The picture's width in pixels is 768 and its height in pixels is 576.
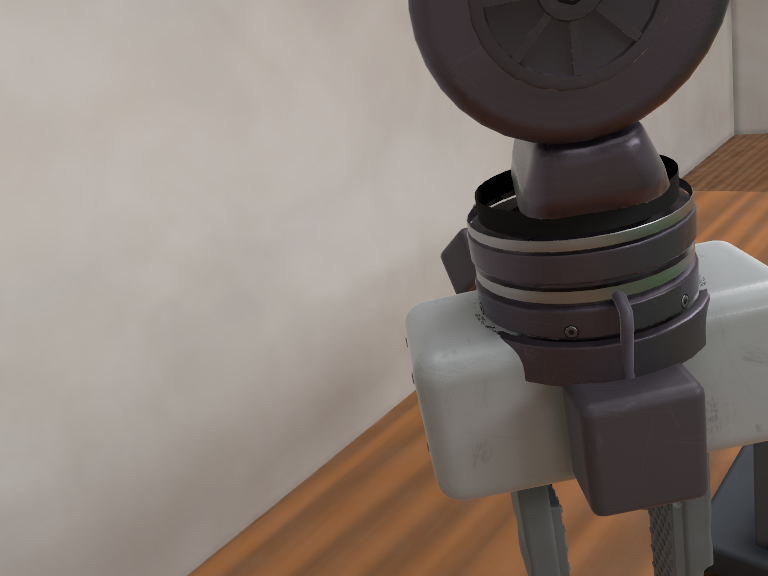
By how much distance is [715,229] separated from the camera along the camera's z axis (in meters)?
1.076

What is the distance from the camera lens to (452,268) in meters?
0.284

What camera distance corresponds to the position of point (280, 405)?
1.827m

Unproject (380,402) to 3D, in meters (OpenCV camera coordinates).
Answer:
(-0.011, 0.352, 2.115)

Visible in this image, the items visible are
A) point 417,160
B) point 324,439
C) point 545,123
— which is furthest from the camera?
point 417,160

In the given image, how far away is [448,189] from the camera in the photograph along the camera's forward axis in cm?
224.5

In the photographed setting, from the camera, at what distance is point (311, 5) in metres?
1.760

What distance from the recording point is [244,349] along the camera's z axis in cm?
172.3

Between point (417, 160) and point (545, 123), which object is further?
point (417, 160)

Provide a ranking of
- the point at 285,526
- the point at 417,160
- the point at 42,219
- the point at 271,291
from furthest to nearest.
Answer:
1. the point at 417,160
2. the point at 271,291
3. the point at 42,219
4. the point at 285,526

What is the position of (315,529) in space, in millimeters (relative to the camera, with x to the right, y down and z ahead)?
(-64, 224, 639)

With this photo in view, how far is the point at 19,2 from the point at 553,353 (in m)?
1.412

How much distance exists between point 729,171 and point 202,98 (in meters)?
3.020

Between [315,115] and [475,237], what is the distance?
1.685 meters

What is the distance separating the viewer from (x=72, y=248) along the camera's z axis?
4.554 feet

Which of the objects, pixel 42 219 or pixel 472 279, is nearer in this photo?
pixel 472 279

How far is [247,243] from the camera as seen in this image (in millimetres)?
1695

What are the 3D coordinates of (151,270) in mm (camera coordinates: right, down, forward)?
(-513, -39, 1518)

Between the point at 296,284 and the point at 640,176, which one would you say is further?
the point at 296,284

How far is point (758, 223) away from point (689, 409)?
1.028m

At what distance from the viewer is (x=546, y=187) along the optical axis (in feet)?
0.537

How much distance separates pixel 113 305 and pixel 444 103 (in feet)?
4.011

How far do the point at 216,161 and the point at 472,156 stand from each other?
1.002 metres
